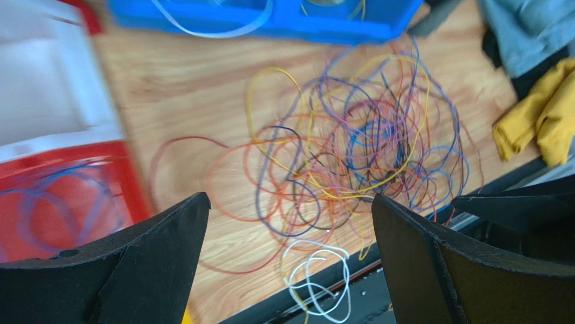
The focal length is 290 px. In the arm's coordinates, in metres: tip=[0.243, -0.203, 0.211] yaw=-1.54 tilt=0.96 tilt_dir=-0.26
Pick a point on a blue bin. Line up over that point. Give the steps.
Blue bin: at (206, 16)
Spot straight below the gripper: (227, 185)
Offset right in the image: about -0.032 m
Offset up in the image: about 0.155 m
Image right, in the arm's axes = (cos(yaw), sin(yaw)) = (cos(-1.54), sin(-1.54)) = (0.031, -1.000)
Image up, in the arm's axes = (-sin(yaw), cos(yaw)) = (1.000, 0.031)
Move = offset right * image right + offset up * image up = -0.032 * (0.031, -1.000) + 0.155 * (1.000, 0.031) = (0.154, 0.037) m
Target = tip + move = (0.243, -0.203) + (0.154, 0.037) = (0.397, -0.166) m
Length of the move = sqrt(0.154^2 + 0.037^2) = 0.158 m
Lined up before moving (within 0.02 m)? 0.158 >= 0.02, so no
